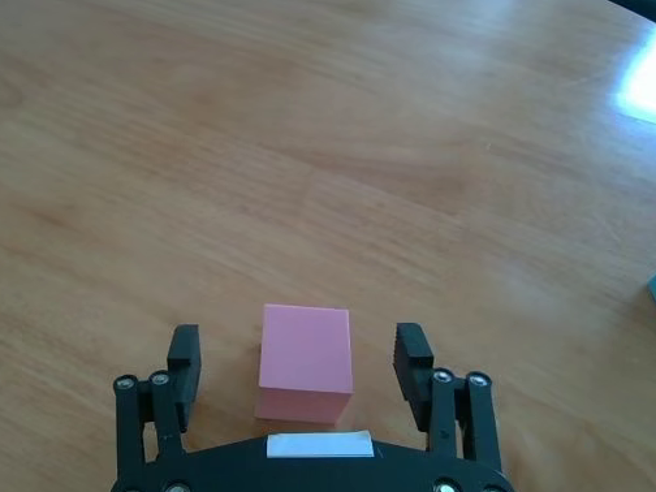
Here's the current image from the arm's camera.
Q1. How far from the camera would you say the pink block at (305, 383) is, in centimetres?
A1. 16.2 centimetres

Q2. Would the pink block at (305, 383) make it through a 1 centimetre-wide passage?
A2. no

